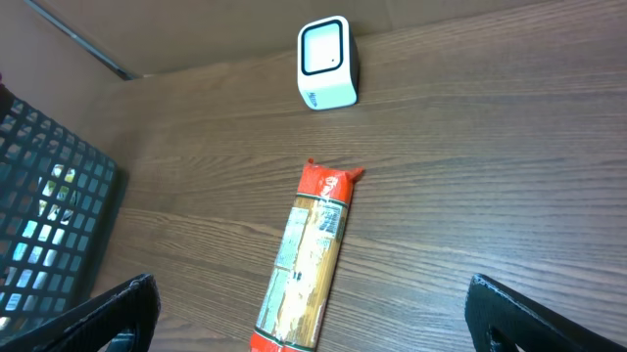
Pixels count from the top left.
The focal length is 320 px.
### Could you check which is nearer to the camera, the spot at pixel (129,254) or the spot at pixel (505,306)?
The spot at pixel (505,306), I think.

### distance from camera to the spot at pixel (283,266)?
The camera is 16.1 inches from the spot at pixel (283,266).

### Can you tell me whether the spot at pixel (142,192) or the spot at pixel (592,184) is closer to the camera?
Going with the spot at pixel (592,184).

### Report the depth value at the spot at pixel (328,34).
The depth is 19.6 inches.

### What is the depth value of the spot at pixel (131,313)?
About 3.2 inches from the camera.

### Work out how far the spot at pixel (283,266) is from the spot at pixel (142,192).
About 16.4 inches apart.

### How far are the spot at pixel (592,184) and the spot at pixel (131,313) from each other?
The distance is about 17.0 inches.

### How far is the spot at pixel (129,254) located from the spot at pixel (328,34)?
The distance is about 21.1 inches.

